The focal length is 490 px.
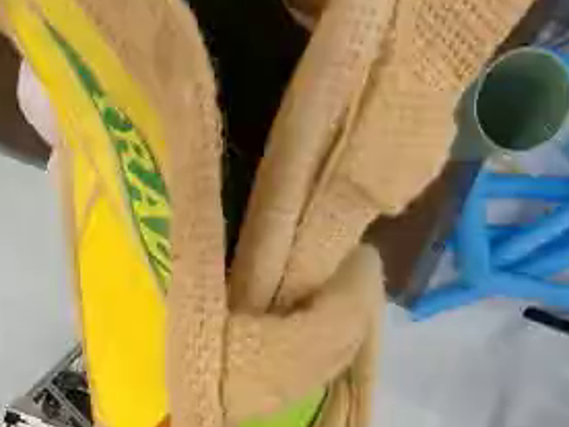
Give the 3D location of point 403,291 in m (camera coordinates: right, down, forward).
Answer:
(0.148, 0.102, 0.654)

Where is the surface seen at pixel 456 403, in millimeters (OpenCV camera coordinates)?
(458, 503, 1321)

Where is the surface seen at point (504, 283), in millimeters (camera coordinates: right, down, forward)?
(470, 161, 1158)

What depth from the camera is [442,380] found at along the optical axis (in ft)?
4.317

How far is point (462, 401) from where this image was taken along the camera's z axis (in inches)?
52.10

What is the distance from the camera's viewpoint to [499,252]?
1.205 metres

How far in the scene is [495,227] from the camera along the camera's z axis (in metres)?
1.299

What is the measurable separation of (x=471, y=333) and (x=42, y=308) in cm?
110.4

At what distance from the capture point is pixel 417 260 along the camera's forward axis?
662 millimetres

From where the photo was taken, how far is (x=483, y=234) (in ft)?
3.837

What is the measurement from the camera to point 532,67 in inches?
20.67

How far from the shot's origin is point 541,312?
130.0 centimetres

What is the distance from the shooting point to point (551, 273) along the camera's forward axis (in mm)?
1211
